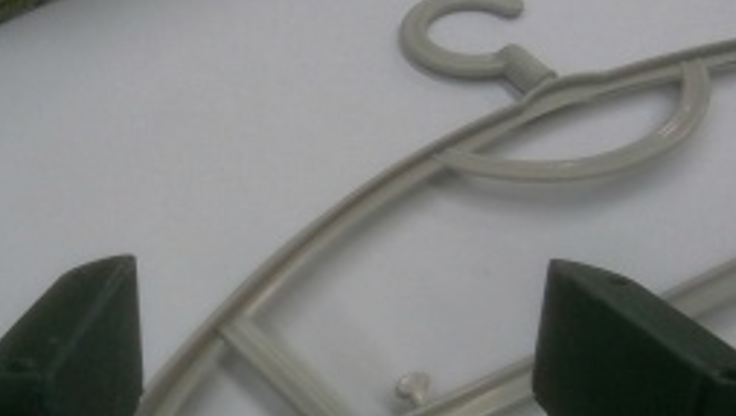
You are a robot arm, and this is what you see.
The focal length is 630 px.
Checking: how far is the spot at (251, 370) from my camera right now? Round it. 0.20 metres
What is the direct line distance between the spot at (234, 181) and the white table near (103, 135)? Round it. 0.07 metres
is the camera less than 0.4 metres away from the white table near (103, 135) Yes
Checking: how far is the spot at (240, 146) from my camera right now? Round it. 0.26 metres
